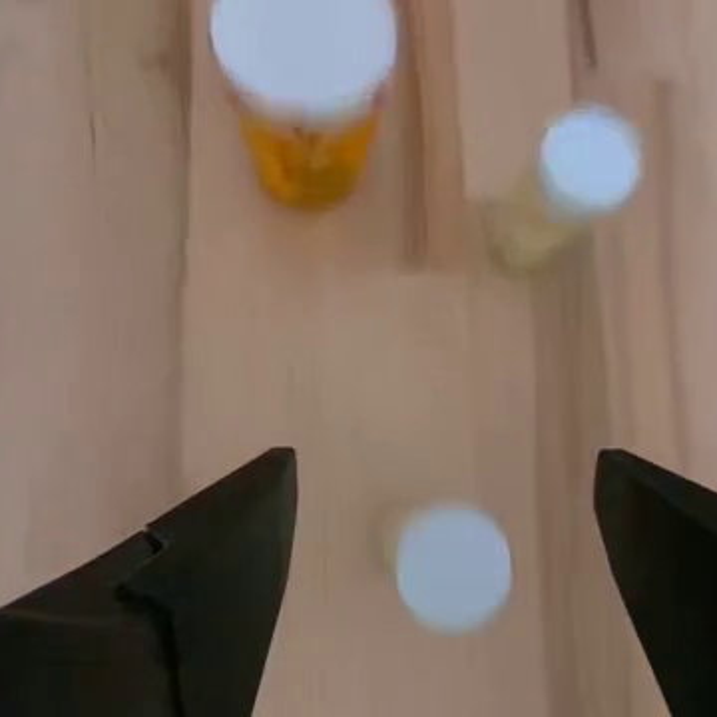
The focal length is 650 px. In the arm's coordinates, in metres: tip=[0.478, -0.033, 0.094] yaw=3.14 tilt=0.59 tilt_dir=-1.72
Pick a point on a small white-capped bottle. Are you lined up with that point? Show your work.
Small white-capped bottle: at (455, 568)
Going straight down, the gripper lands at: (399, 488)
Offset right in the picture ~ 0.006 m
Offset up in the picture ~ -0.019 m
Picture right, in the arm's axes = (cos(yaw), sin(yaw)) = (cos(3.14), sin(3.14)) = (-1.000, 0.002)
Picture up, in the arm's axes = (-sin(yaw), cos(yaw)) = (-0.002, -1.000)
Move = offset right * picture right + offset up * picture up = 0.006 * (-1.000, 0.002) + (-0.019) * (-0.002, -1.000) = (-0.006, 0.019) m
Goal = tip + move = (0.478, -0.033) + (-0.006, 0.019) = (0.472, -0.014) m
Distance to move = sqrt((-0.006)**2 + 0.019**2) = 0.01992 m
Lined up (within 0.02 m)? 0.01992 < 0.02, so yes
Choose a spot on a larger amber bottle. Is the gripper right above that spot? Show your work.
Larger amber bottle: at (299, 90)
Going straight down, the gripper lands at: (399, 488)
Offset right in the picture ~ -0.031 m
Offset up in the picture ~ 0.090 m
Picture right, in the arm's axes = (cos(yaw), sin(yaw)) = (cos(3.14), sin(3.14)) = (-1.000, 0.002)
Picture up, in the arm's axes = (-sin(yaw), cos(yaw)) = (-0.002, -1.000)
Move = offset right * picture right + offset up * picture up = -0.031 * (-1.000, 0.002) + 0.090 * (-0.002, -1.000) = (0.031, -0.090) m
Goal = tip + move = (0.478, -0.033) + (0.031, -0.090) = (0.509, -0.123) m
Distance to move = sqrt(0.031**2 + (-0.090)**2) = 0.095 m
Lined up (within 0.02 m)? 0.095 >= 0.02, so no
